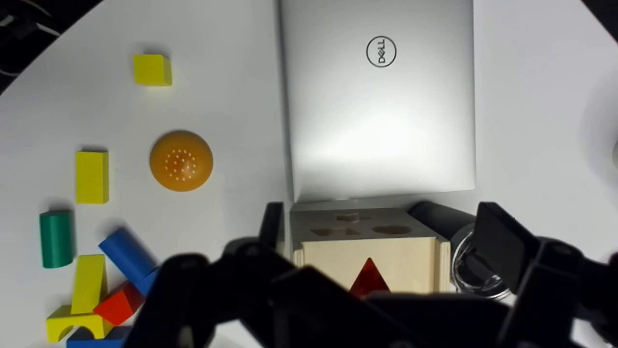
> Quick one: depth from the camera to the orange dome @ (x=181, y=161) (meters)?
About 0.398 m
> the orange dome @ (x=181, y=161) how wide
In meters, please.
About 0.070 m
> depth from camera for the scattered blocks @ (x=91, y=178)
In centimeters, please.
About 39.6 cm
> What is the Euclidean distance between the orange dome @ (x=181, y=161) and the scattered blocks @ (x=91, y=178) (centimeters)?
About 10.1 cm
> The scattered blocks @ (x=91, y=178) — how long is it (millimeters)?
About 59 mm
